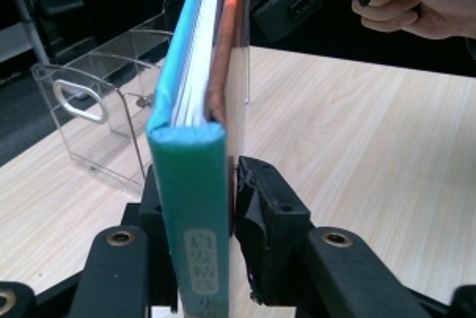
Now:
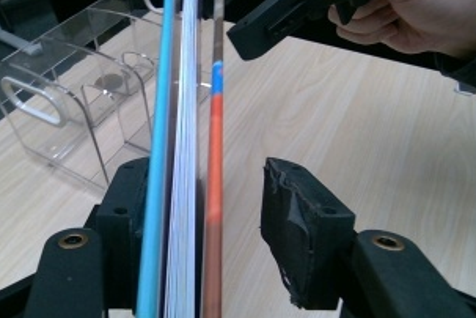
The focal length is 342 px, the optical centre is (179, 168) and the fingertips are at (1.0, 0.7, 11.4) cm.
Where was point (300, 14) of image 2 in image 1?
out of view
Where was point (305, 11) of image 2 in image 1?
out of view
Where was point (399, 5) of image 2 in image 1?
out of view
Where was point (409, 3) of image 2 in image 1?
out of view
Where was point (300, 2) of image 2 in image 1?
out of view
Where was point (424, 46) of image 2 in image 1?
[450, 30]
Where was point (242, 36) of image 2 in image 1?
[266, 18]
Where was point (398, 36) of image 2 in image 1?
[421, 22]
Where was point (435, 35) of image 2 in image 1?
[460, 17]
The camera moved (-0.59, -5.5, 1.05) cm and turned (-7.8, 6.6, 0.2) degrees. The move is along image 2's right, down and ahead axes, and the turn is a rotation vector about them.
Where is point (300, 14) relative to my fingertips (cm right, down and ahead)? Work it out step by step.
Match in image 1: out of view, so can't triangulate
Depth by eye: about 19.6 cm
Right of the camera = (x - centre x) * depth / focal length = (300 - 179) * 19.6 / 342 = 6.9 cm
Down from the camera = (y - centre y) * depth / focal length = (14 - 168) * 19.6 / 342 = -8.8 cm
Offset = (right, down, depth) - fingertips = (6.9, -8.8, 19.6) - (1.0, 0.7, 11.4) = (5.9, -9.5, 8.2) cm
Between the fingers? no
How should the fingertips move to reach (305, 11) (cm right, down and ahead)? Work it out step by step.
Match in image 1: out of view, so can't triangulate
Depth by eye: about 19.5 cm
Right of the camera = (x - centre x) * depth / focal length = (305 - 179) * 19.5 / 342 = 7.2 cm
Down from the camera = (y - centre y) * depth / focal length = (11 - 168) * 19.5 / 342 = -9.0 cm
Offset = (right, down, depth) - fingertips = (7.2, -9.0, 19.5) - (1.0, 0.7, 11.4) = (6.2, -9.7, 8.1) cm
Between the fingers? no
